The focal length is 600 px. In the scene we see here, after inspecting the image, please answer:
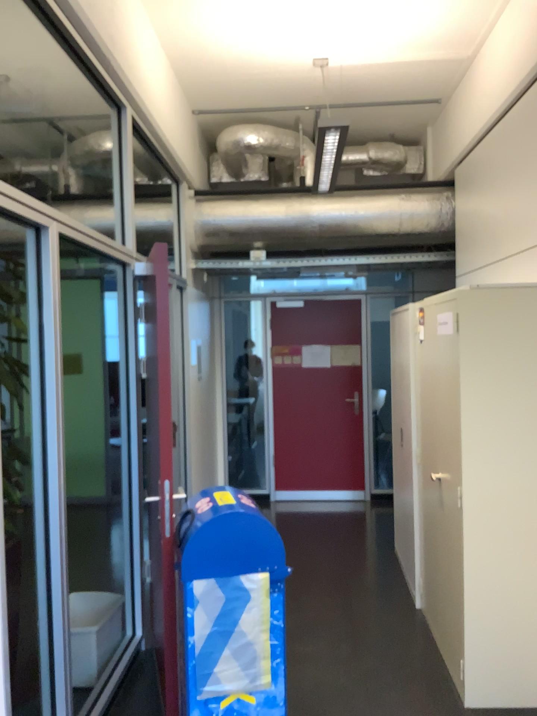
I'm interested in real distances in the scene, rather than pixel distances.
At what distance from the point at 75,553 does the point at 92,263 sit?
1.51 metres

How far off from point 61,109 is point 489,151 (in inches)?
101

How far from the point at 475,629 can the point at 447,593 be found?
0.84ft

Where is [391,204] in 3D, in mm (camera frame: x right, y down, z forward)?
(996, -1170, 4820)

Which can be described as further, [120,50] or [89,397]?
[89,397]

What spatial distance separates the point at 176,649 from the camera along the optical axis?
2135 mm

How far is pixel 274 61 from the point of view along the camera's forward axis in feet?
12.9

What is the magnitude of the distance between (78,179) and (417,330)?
2571 millimetres

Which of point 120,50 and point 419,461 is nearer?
point 120,50

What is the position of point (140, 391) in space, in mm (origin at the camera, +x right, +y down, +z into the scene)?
(-702, 228, 3312)

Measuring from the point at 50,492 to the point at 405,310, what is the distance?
2.59 meters

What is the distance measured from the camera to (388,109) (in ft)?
16.4

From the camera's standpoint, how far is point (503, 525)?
106 inches

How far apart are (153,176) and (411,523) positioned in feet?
10.1

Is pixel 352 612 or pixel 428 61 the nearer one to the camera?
pixel 352 612

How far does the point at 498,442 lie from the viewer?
2.67 meters

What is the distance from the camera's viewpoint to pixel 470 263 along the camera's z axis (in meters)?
4.29

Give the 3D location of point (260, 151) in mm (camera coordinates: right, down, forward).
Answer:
(-58, -1604, 4844)

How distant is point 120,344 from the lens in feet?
10.7

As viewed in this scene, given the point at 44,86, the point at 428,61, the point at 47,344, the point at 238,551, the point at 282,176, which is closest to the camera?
the point at 238,551

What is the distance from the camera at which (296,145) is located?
491 centimetres

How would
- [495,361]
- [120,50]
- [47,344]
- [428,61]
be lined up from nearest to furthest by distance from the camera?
1. [47,344]
2. [495,361]
3. [120,50]
4. [428,61]

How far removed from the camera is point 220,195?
494 cm
